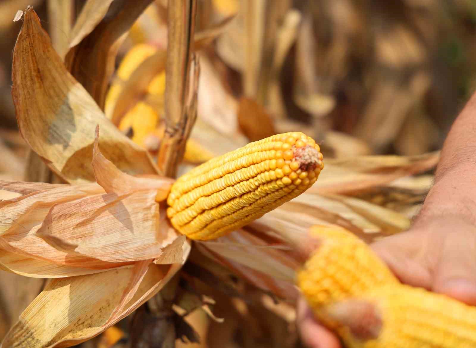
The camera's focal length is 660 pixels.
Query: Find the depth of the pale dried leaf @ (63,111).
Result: About 54.1cm.
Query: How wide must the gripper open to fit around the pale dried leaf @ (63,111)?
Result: About 6.2cm.
